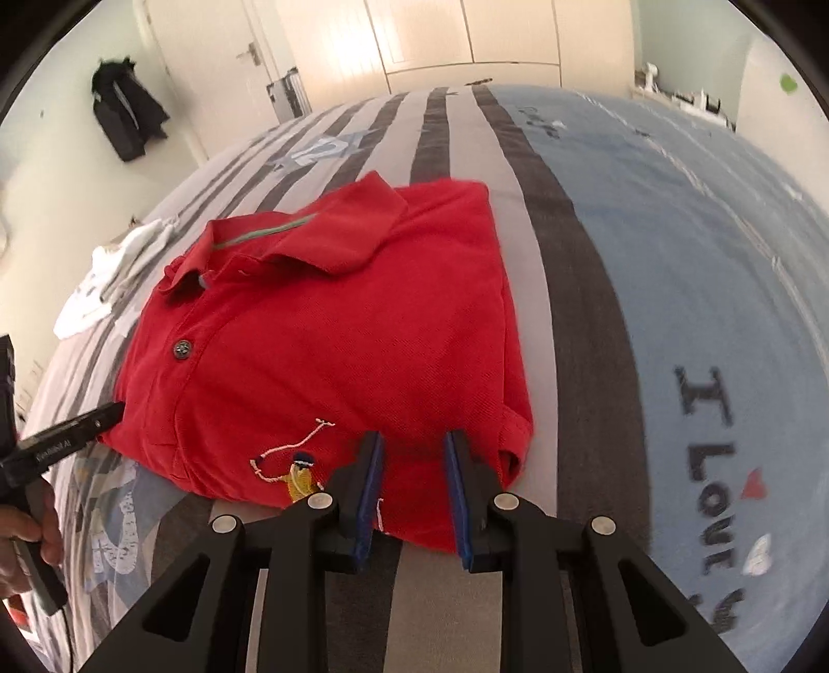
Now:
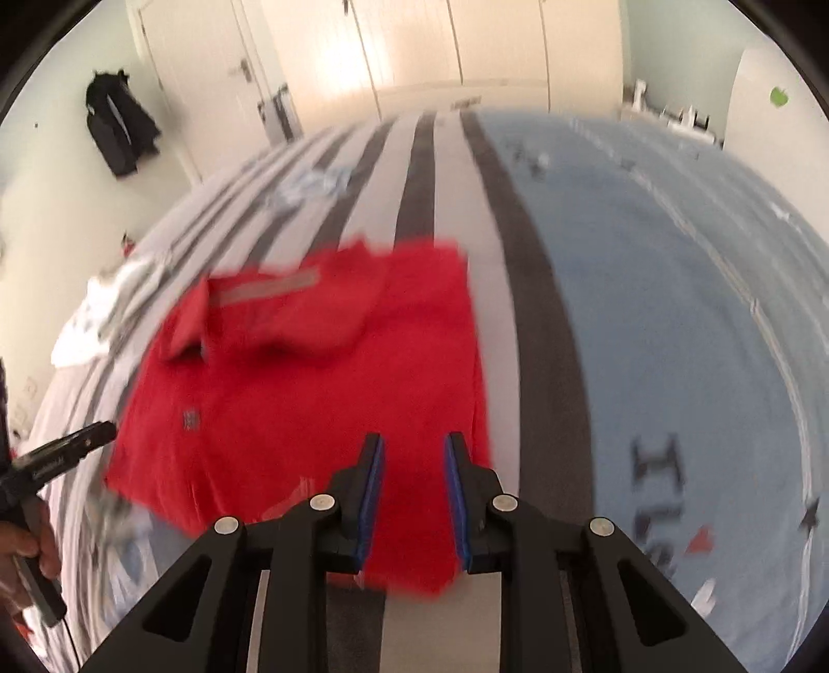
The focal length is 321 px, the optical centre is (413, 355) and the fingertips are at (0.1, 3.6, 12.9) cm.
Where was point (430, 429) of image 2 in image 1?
[457, 352]
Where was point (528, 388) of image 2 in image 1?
[560, 312]
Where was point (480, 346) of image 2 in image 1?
[505, 272]
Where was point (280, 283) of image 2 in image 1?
[287, 221]
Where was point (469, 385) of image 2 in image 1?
[497, 300]
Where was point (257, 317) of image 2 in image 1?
[262, 249]
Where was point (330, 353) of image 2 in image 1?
[341, 277]
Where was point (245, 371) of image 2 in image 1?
[245, 297]
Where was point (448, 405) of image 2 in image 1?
[475, 325]
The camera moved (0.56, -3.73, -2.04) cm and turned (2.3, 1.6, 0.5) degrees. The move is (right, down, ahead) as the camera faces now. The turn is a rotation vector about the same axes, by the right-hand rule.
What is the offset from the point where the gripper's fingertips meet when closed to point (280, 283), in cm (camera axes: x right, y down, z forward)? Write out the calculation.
In image 1: (287, 221)
Lens distortion: too large to triangulate
Estimated depth ~ 25.0 cm
Right of the camera ~ -11.3 cm
Down from the camera ~ -6.1 cm
From the fingertips = (right, down, depth) - fingertips = (-11.3, -6.1, 25.0) - (0.1, 3.6, 12.9) = (-11.4, -9.7, 12.1) cm
Would the fingertips close on that exact spot? no
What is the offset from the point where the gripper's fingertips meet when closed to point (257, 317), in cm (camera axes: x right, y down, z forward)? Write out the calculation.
In image 1: (262, 249)
Lens distortion: too large to triangulate
Estimated depth ~ 22.9 cm
Right of the camera ~ -12.2 cm
Down from the camera ~ -3.0 cm
From the fingertips = (right, down, depth) - fingertips = (-12.2, -3.0, 22.9) - (0.1, 3.6, 12.9) = (-12.3, -6.6, 10.0) cm
Would the fingertips close on that exact spot? no
